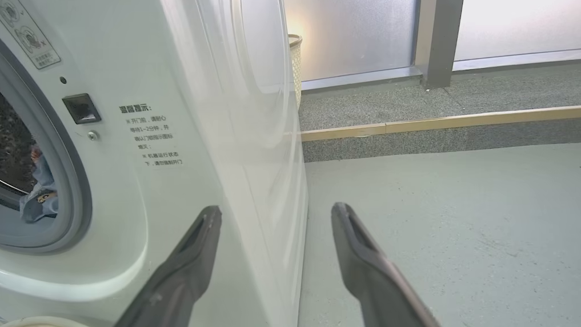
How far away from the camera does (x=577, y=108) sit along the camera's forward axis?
0.809m

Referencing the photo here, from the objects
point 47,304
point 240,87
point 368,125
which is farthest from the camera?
point 368,125

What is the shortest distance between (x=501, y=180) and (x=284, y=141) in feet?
2.175

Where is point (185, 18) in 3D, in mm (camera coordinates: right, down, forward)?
(-65, -90, 171)

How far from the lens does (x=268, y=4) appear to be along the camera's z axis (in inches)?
15.47

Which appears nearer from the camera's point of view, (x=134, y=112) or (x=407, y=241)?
(x=134, y=112)

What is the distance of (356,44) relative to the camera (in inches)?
42.85

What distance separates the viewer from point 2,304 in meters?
0.398

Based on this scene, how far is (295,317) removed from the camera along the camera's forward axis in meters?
0.482

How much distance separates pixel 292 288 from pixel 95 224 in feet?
1.039

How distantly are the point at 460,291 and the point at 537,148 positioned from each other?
2.008 feet

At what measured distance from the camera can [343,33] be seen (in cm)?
106.9

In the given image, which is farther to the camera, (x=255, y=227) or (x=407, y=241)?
(x=407, y=241)

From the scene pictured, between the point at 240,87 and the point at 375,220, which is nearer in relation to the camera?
the point at 240,87

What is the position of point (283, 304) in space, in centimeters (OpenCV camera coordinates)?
(-1.1, 20.5, 39.6)

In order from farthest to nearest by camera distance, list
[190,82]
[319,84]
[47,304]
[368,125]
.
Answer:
[319,84] → [368,125] → [47,304] → [190,82]

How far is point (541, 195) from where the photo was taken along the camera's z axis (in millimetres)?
712

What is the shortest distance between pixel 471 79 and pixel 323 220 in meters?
0.801

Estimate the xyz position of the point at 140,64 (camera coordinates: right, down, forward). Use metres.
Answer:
(-0.091, -0.060, 0.165)

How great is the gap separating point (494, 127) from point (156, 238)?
3.185ft

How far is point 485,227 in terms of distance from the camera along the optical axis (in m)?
0.654

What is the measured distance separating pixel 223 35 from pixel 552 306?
2.242 ft

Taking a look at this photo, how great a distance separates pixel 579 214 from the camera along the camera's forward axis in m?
0.644
